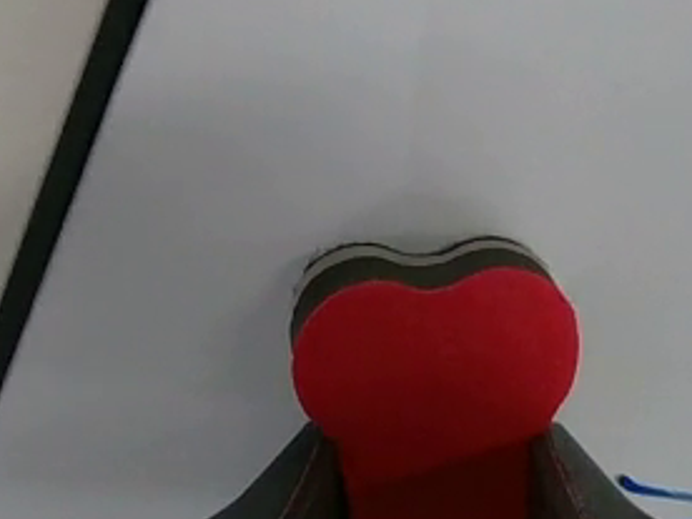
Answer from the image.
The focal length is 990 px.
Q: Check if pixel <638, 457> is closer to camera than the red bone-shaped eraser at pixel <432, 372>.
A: no
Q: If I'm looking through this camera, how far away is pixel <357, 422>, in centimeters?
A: 12.8 centimeters
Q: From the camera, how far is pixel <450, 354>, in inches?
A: 4.9 inches
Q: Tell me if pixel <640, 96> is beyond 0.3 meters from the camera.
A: no
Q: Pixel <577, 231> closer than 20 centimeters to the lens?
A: yes
